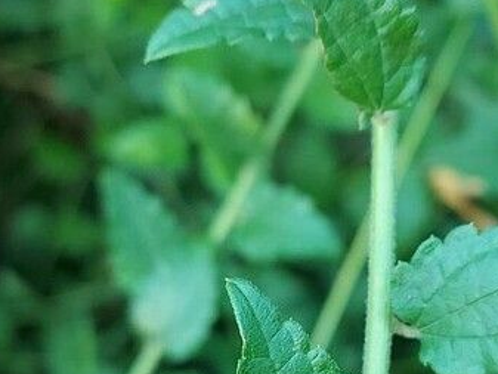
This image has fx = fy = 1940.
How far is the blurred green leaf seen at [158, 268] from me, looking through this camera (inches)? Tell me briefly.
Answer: The blurred green leaf seen at [158, 268] sits about 12.5 inches away.
